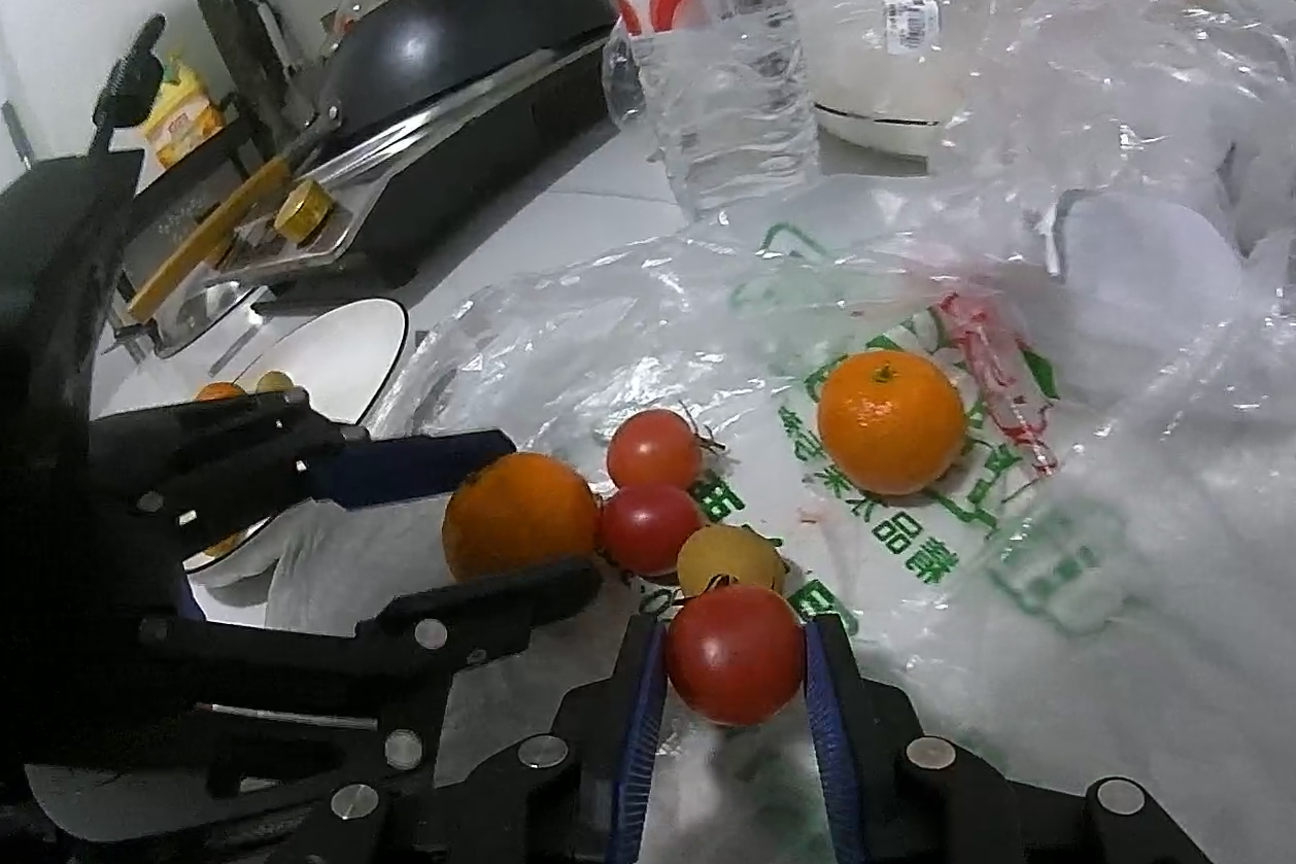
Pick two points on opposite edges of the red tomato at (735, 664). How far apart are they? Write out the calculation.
True size ≈ 2.7 cm
Endpoints: (735, 584), (735, 725)
Size in the image = 725 − 584 = 141 px
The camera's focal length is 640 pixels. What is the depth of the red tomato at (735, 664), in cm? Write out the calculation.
Distance = focal length × true size / size in the image = 640 × 2.7 / 141 = 12.3 cm
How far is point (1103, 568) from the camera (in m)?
0.14
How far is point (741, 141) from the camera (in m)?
0.23
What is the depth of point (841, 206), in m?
0.19
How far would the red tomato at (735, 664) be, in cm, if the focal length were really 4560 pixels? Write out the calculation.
Distance = focal length × true size / size in the image = 4560 × 2.7 / 141 = 87.3 cm
